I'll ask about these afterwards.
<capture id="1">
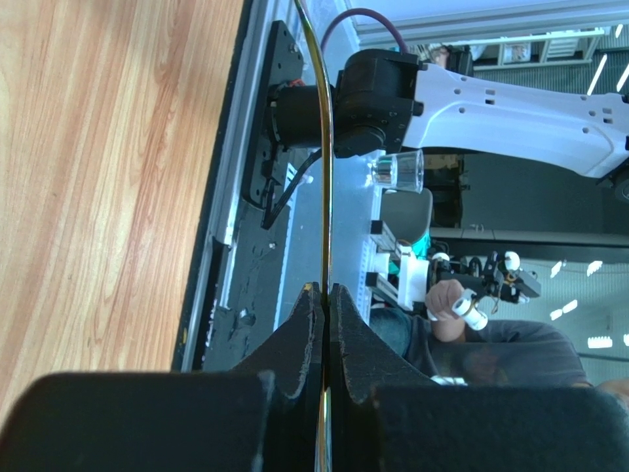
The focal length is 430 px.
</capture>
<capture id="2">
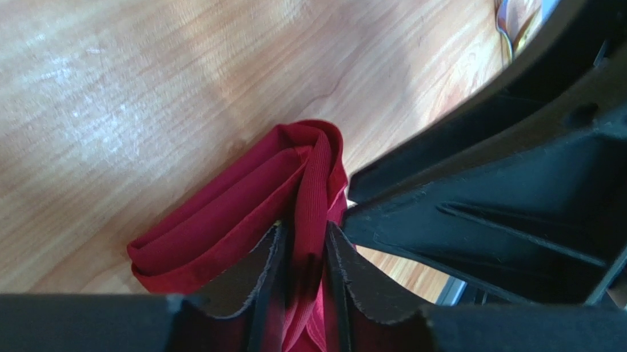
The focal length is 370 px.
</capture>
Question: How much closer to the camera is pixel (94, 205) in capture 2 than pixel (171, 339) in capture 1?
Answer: 0.211 meters.

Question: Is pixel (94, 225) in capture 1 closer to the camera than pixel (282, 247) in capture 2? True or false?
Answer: False.

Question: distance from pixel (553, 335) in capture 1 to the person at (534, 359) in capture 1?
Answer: Roughly 0.092 meters.

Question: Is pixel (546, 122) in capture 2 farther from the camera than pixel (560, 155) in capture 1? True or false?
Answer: False.

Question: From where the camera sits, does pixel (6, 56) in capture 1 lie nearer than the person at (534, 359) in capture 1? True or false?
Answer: True.

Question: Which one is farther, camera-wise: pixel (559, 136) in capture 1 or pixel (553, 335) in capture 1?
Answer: Pixel (553, 335) in capture 1.

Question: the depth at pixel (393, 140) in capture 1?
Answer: Roughly 0.390 meters.

